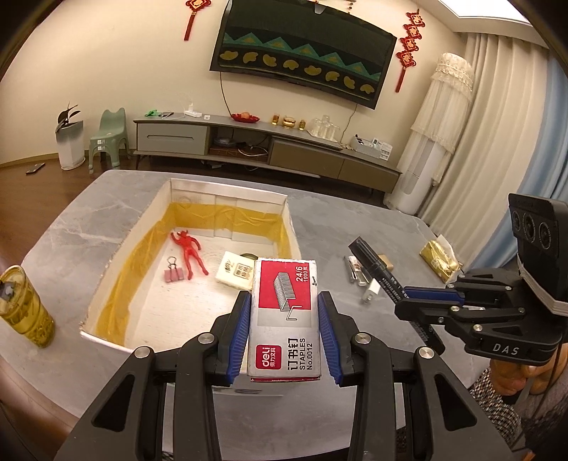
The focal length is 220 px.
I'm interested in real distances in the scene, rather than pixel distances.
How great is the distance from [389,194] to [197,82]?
2001 millimetres

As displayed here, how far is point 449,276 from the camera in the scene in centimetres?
48.4

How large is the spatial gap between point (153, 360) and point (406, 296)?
172mm

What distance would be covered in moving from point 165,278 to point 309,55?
1.771m

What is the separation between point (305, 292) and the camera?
0.382ft

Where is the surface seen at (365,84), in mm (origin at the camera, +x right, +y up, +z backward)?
(688, 1297, -1382)

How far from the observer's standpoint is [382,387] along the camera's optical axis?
53 mm

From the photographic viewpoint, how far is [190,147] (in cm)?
142.3

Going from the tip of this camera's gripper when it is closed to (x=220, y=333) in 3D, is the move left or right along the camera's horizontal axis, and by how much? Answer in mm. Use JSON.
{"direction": "left", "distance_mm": 27}

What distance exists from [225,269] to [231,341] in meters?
0.265

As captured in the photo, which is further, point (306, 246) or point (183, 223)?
point (306, 246)

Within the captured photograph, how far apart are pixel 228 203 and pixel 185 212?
8.9 centimetres

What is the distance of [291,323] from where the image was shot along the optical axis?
0.106m

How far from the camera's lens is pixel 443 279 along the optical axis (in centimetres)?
49.7

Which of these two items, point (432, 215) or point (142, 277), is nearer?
point (142, 277)

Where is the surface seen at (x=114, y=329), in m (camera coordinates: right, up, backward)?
(-0.195, -0.105, -0.179)

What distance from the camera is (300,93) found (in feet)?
4.972

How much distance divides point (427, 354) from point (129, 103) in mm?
2261

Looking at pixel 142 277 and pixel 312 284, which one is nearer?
pixel 312 284

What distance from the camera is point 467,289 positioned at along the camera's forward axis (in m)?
0.136

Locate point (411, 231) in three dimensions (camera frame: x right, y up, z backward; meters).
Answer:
(0.460, 0.030, -0.684)

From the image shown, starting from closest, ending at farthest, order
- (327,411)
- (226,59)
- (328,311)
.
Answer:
(328,311)
(327,411)
(226,59)

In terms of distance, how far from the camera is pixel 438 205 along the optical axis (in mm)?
1713

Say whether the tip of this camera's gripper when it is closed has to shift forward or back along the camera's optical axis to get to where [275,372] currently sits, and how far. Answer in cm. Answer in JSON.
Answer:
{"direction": "back", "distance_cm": 3.8}

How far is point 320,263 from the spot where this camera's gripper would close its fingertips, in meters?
0.322

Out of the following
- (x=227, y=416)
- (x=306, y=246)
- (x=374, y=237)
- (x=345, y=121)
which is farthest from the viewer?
(x=345, y=121)

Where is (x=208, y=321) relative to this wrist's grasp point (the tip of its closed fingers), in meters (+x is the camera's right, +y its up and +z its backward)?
(-0.106, -0.084, -0.156)
